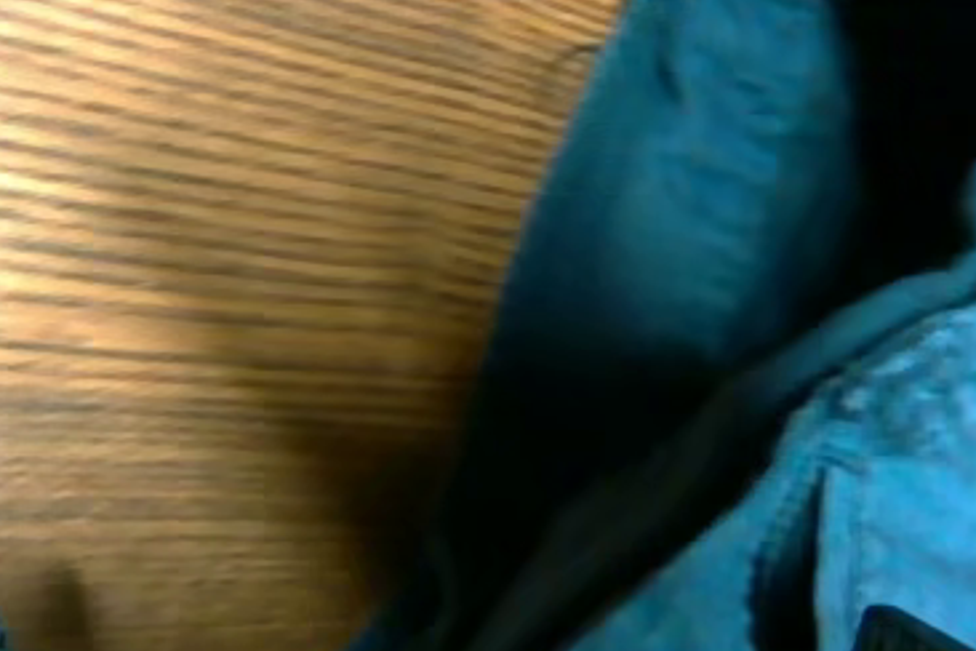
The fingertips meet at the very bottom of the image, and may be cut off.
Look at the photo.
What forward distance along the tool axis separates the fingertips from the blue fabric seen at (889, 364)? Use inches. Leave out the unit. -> 3.4
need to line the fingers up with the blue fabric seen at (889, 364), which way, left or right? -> right
